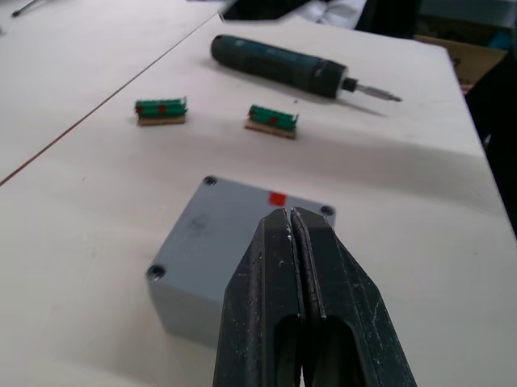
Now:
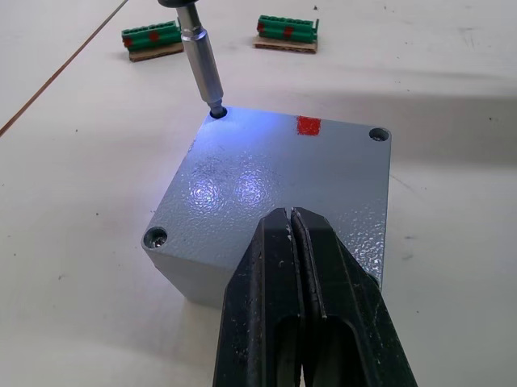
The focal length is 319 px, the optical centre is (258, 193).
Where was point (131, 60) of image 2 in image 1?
[139, 124]
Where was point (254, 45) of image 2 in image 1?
[244, 126]
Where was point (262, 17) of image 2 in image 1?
[253, 106]
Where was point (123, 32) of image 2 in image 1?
[137, 102]
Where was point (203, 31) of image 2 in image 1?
moved
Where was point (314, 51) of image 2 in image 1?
[292, 138]
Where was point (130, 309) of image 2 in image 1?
[118, 339]
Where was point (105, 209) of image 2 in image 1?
[104, 250]
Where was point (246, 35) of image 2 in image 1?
[238, 118]
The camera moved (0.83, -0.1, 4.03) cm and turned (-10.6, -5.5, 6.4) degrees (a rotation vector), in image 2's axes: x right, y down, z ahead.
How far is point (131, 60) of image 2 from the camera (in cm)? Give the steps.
Match in image 1: (139, 124)
Lens distortion: small
With the camera's turn undone = (139, 124) rotated by (10.6, 5.5, -6.4) degrees = (157, 75)
Parallax in x = 157 − 131 = 26 px
Pixels from centre = 157 − 258 = -101 px
Depth = (focal length × move right − pixels from centre × move ahead) / parallax = (319 × 0.83 − (-101) × 4.03) / 26 = (264.77 − (-407.03)) / 26 = 671.8 / 26 = 25.8 cm
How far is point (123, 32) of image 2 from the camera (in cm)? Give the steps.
Match in image 1: (137, 102)
Lens distortion: small
With the camera's turn undone = (137, 102) rotated by (10.6, 5.5, -6.4) degrees = (151, 52)
Parallax in x = 151 − 123 = 28 px
Pixels from centre = 151 − 258 = -107 px
Depth = (focal length × move right − pixels from centre × move ahead) / parallax = (319 × 0.83 − (-107) × 4.03) / 28 = (264.77 − (-431.21)) / 28 = 695.98 / 28 = 24.9 cm
